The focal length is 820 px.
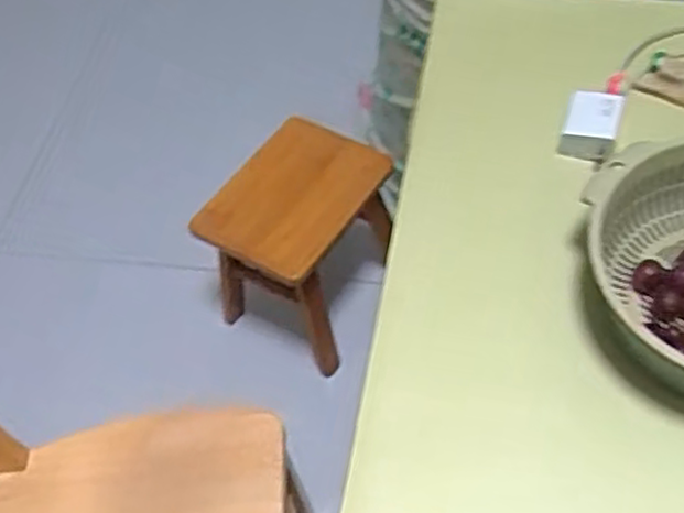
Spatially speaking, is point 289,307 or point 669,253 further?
point 289,307

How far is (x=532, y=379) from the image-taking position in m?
0.64

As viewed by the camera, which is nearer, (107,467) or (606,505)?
(606,505)

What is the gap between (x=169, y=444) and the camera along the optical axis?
81.5cm

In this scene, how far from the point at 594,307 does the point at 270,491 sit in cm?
35.9

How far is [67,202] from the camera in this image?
219.6cm

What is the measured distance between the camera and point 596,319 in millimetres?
628

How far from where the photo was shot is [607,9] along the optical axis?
2.766ft

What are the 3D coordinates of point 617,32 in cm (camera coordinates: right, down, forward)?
(28.8, -23.4, 83.9)

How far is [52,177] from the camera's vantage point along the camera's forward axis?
2.25m

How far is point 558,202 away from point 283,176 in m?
0.49

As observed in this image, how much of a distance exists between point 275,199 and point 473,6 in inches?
14.34

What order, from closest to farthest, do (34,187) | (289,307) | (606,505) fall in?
(606,505) < (289,307) < (34,187)

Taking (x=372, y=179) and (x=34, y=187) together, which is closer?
(x=372, y=179)

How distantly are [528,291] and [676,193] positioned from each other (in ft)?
0.49

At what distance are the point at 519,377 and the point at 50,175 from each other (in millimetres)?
1850

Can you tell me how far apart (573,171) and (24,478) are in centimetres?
59.9

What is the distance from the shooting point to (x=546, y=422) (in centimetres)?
60.6

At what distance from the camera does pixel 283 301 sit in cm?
113.5

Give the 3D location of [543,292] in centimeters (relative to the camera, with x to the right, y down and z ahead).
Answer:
(17.0, 3.0, 67.5)

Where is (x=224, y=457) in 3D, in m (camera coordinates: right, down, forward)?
(-0.113, 0.196, 0.802)

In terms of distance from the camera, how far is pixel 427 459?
0.62 metres

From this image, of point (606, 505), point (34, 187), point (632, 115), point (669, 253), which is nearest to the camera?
point (606, 505)
